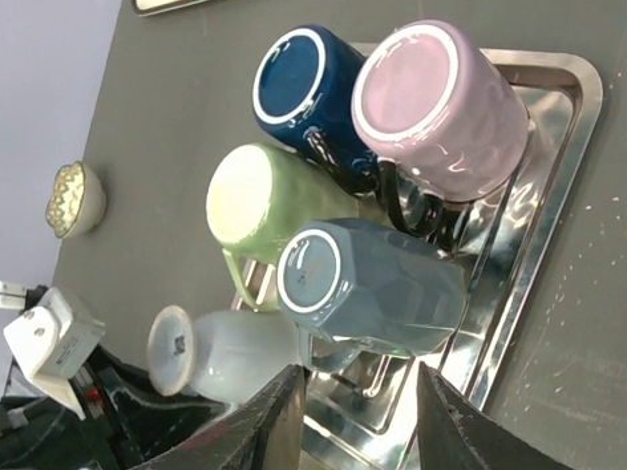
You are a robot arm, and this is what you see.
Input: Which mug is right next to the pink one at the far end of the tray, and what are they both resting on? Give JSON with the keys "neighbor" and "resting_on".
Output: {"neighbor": "dark blue mug", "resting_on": "shiny metal tray"}
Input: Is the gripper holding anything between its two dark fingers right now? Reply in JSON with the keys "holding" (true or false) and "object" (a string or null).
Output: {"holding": false, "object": null}
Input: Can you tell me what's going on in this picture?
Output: A robot gripper with dark fingers is poised over a shiny metal tray of differently colored mugs lying on their sides on a grey surface, with a small patterned cup off to the left.
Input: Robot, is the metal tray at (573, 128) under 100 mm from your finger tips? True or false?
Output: False.
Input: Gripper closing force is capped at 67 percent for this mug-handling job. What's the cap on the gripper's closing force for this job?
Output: The gripper's closing force is capped at 67 percent.
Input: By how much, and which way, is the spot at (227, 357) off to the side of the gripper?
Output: Left by 95 mm.
